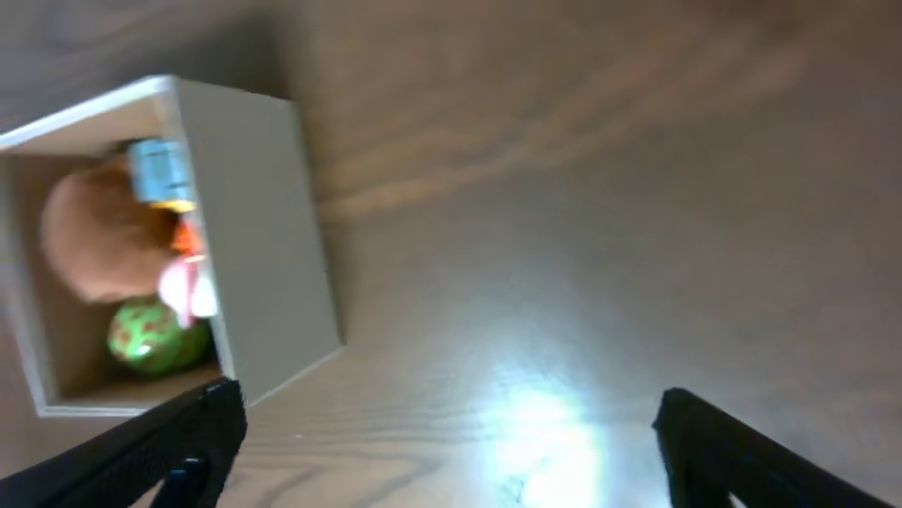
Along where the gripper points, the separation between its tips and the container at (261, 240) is 18.7 centimetres.
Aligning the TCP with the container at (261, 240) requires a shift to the left.
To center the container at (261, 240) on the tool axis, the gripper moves 11.6 centimetres left and 3.9 centimetres down.
